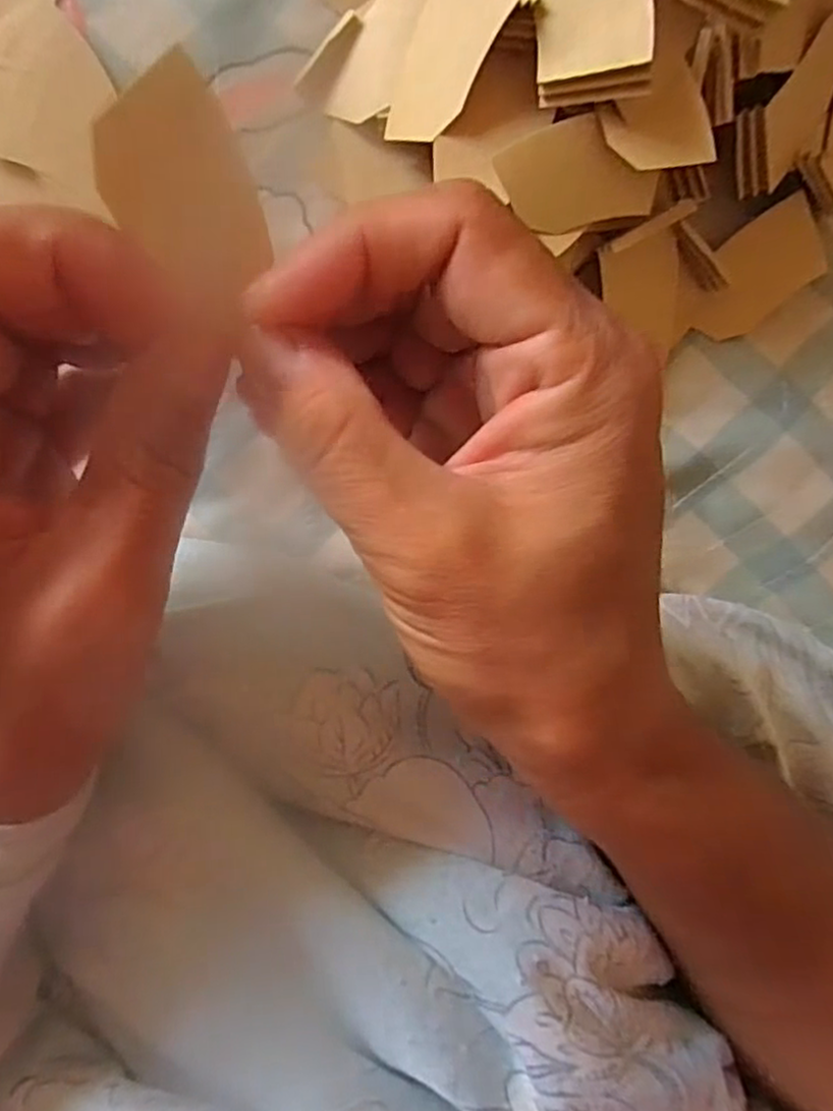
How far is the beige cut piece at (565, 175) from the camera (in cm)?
18.6
